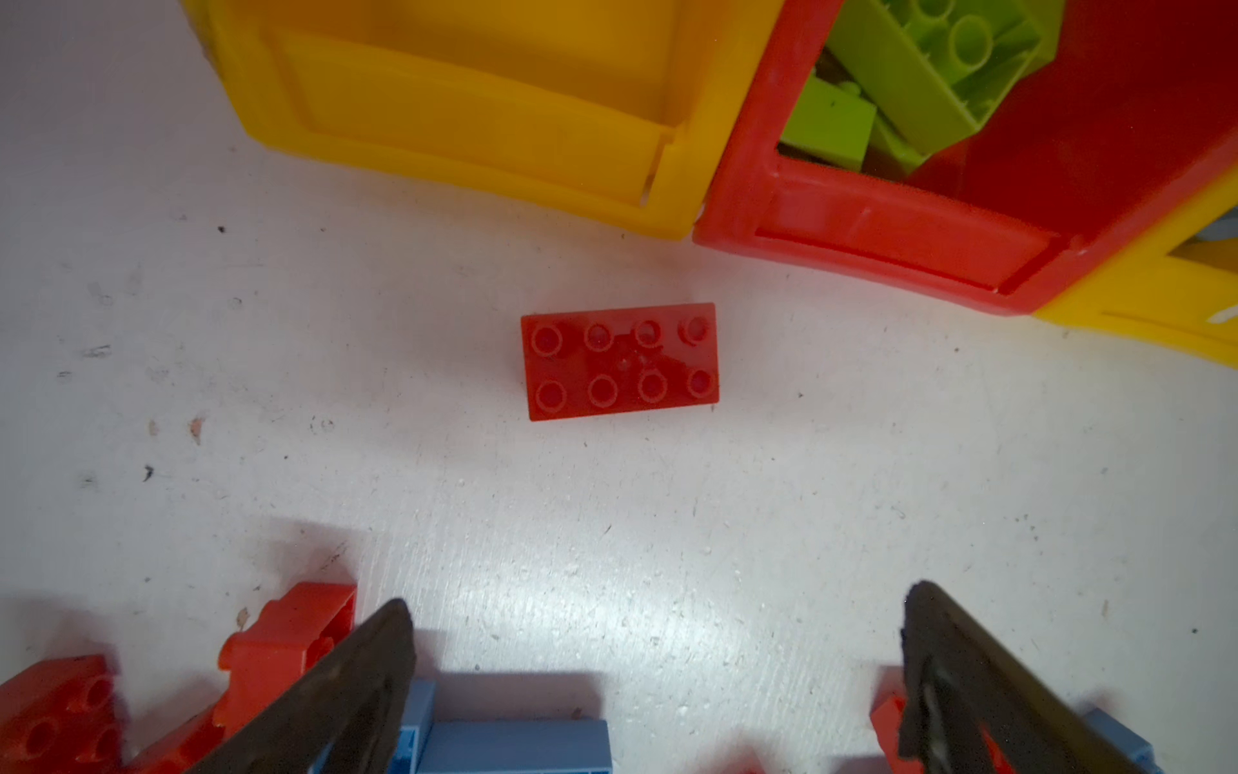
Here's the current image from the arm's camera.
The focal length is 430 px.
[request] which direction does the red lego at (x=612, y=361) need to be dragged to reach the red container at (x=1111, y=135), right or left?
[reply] Right.
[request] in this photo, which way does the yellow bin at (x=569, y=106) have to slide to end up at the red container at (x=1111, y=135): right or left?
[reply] Right.
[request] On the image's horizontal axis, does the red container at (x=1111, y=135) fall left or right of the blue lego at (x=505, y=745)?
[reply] Right.
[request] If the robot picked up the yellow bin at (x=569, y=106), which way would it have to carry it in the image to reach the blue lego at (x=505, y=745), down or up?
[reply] Down.
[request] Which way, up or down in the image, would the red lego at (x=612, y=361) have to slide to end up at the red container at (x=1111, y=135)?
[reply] Up.
